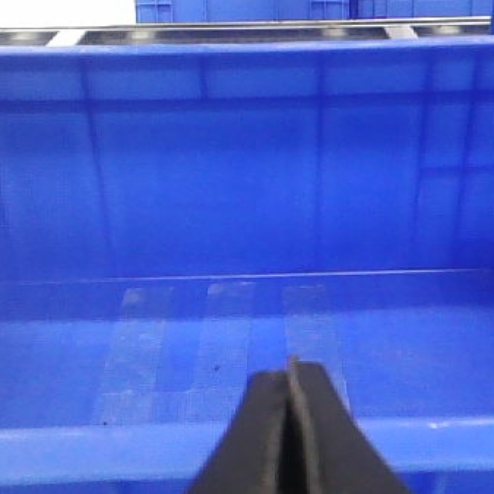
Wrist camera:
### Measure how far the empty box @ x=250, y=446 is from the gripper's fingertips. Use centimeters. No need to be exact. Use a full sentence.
The gap between the jaw tips and the empty box @ x=250, y=446 is about 3 centimeters.

